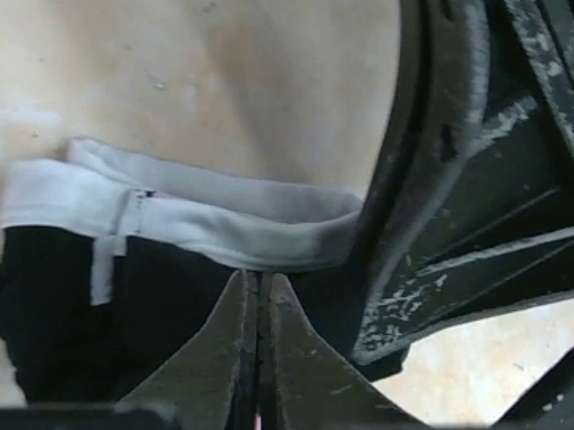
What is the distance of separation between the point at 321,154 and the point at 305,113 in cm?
1.6

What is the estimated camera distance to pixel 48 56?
0.201 meters

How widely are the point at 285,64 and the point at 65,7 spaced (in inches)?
3.02

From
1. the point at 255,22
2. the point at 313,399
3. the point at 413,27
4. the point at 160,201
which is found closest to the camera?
the point at 313,399

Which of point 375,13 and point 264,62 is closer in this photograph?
point 264,62

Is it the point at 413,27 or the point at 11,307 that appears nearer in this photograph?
the point at 413,27

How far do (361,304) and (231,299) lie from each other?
7.5 centimetres

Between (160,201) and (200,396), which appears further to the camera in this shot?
(160,201)

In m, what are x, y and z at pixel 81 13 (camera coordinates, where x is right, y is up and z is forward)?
(-0.063, 0.062, 0.206)

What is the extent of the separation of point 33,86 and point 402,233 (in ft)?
0.377

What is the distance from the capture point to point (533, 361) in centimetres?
29.1

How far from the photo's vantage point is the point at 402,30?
17.0cm

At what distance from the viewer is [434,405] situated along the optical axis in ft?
0.867

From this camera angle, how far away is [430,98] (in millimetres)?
158

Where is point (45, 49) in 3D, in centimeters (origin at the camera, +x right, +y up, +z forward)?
(-7.3, 4.9, 20.0)

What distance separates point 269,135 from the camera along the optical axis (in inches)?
9.29

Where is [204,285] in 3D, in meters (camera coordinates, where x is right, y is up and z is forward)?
(-0.024, -0.020, 0.199)

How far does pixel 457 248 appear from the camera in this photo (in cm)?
18.0

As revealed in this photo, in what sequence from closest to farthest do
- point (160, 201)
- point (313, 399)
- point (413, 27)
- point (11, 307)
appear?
1. point (313, 399)
2. point (413, 27)
3. point (11, 307)
4. point (160, 201)

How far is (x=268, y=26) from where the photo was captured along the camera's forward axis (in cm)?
23.8

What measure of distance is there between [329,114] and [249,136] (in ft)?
0.112

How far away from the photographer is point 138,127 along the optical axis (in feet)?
0.699

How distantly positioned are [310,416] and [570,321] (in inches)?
10.19
